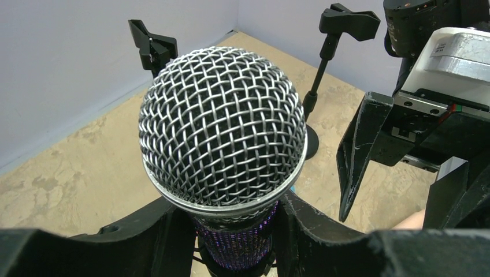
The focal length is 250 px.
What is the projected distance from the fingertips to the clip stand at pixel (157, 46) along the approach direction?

~8.7 inches.

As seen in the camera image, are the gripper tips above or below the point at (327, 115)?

Below.

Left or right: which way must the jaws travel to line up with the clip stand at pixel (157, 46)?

Left.

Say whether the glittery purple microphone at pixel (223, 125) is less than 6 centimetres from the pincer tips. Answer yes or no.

No.

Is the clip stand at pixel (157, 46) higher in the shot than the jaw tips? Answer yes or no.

Yes.

